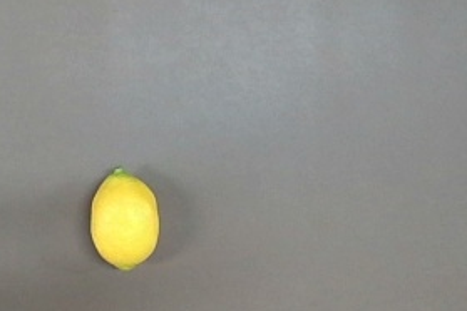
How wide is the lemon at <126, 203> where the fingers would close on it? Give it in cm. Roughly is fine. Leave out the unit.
6
